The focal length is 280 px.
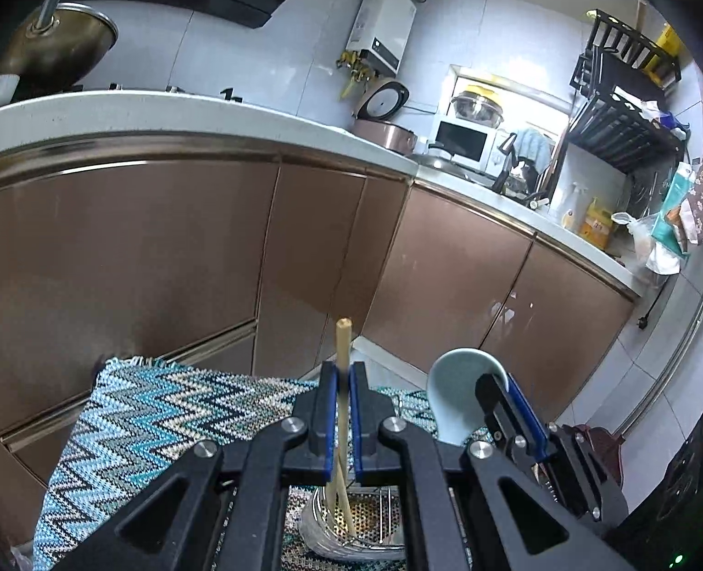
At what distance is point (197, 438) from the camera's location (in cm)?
24.2

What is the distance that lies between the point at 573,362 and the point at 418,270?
665 millimetres

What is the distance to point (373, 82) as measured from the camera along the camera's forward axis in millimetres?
1181

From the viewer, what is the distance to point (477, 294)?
34.32 inches

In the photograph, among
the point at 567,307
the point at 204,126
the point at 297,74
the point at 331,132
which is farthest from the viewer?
the point at 297,74

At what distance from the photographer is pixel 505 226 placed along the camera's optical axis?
770 mm

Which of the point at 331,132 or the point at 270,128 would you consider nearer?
the point at 270,128

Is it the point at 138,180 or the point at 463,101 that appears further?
the point at 463,101

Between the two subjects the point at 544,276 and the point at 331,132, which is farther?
the point at 544,276

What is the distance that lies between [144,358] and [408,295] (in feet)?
2.82

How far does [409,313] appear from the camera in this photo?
1.02 m

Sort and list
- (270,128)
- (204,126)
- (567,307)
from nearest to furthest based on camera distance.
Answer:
(204,126), (270,128), (567,307)

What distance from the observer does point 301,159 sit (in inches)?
17.54

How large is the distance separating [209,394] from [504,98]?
1738 millimetres

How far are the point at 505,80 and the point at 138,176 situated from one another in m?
1.66

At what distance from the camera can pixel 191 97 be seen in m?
0.23

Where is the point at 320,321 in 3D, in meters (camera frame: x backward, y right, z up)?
(-0.802, -0.088, -0.102)

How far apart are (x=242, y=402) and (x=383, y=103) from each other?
1.45m

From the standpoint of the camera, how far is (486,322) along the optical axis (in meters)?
0.88

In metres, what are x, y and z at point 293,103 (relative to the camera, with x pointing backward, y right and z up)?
(-0.974, -0.234, 0.756)

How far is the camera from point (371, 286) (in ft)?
3.36

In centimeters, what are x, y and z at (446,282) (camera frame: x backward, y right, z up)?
(-92.0, 32.3, 1.2)

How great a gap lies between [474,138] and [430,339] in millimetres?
994
